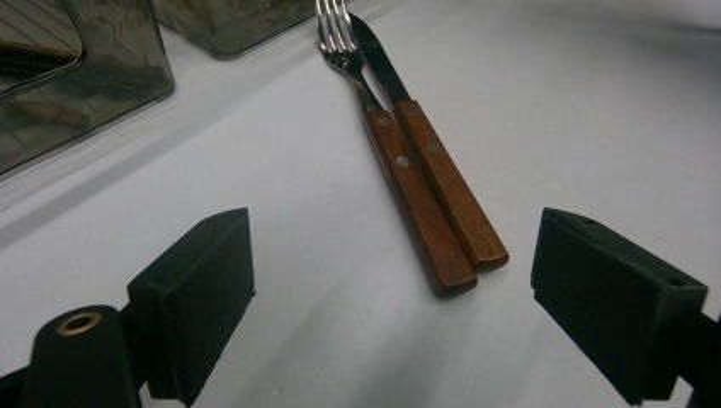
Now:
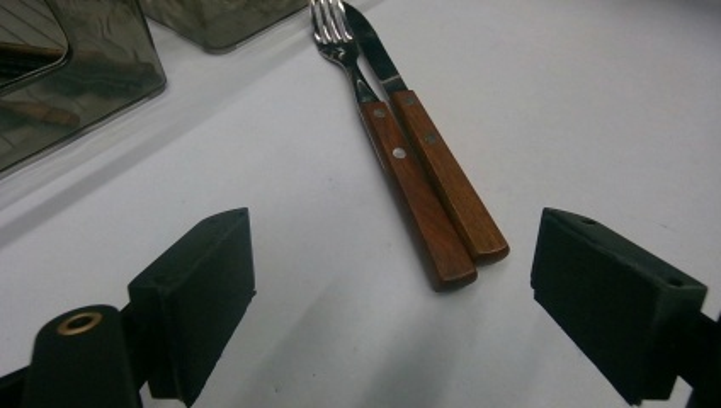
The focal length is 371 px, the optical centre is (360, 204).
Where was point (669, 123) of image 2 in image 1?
[664, 138]
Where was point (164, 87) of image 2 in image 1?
[172, 91]
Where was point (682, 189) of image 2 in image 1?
[677, 202]
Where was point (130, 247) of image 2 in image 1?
[135, 246]
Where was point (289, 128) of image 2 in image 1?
[295, 134]
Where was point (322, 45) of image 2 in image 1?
[327, 53]
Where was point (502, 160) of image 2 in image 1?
[502, 170]
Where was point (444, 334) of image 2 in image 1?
[444, 338]
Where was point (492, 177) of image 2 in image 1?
[492, 186]
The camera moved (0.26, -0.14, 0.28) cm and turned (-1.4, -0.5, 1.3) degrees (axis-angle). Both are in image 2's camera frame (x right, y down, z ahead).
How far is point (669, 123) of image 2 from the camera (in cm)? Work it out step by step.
Match in image 1: (664, 138)
Lens distortion: small
With the camera's turn undone = (664, 138) rotated by (1.4, 0.5, -1.3) degrees = (669, 121)
Shift in y = 121 - 123 = -2 px, too small to triangulate
Depth ~ 21.1 cm
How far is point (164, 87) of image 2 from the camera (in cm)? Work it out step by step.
Match in image 1: (172, 91)
Lens distortion: small
With the camera's turn undone = (172, 91) rotated by (1.4, 0.5, -1.3) degrees = (172, 86)
Shift in x = 172 - 164 = 8 px, too small to triangulate
Depth ~ 18.8 cm
